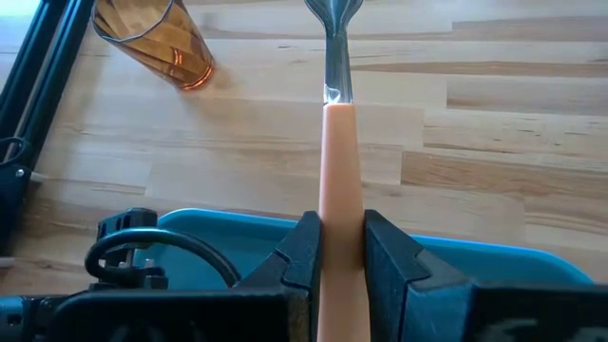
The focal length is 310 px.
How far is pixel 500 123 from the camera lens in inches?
12.89

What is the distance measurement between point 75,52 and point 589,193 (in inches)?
26.36

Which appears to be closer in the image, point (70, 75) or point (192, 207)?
point (192, 207)

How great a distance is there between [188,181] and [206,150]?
4.3 centimetres

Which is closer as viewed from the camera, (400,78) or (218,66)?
(400,78)

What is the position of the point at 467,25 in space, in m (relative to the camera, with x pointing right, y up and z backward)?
(0.188, 0.174, -0.364)

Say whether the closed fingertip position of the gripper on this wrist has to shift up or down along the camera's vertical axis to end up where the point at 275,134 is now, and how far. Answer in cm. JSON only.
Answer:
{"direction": "up", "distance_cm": 6.3}

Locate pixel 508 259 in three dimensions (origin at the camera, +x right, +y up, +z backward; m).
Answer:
(0.183, -0.081, -0.280)

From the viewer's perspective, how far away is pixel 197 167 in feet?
1.223

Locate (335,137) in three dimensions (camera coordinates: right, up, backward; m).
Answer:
(0.009, 0.011, -0.101)

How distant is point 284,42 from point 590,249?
39.6cm

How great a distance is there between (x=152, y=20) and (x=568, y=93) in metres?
0.473

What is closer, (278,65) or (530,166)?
(530,166)

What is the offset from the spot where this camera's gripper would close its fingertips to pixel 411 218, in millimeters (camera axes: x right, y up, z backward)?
(95, -30, -207)

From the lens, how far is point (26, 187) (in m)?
0.396

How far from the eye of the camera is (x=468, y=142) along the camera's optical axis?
328 mm

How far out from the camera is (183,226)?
343 mm

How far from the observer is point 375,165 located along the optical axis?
0.338 m

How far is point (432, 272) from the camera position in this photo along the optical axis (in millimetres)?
65

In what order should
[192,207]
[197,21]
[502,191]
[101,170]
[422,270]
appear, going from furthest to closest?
[197,21] → [101,170] → [192,207] → [502,191] → [422,270]

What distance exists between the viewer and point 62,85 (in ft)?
1.446

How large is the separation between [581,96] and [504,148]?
3.88 inches

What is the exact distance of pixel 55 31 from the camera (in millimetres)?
458

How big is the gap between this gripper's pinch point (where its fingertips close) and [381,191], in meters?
0.230

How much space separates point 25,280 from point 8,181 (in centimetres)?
12.3

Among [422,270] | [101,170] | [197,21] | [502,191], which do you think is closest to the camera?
[422,270]

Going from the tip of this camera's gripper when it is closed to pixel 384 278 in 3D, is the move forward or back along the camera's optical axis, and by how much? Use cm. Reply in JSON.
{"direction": "back", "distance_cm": 3.7}
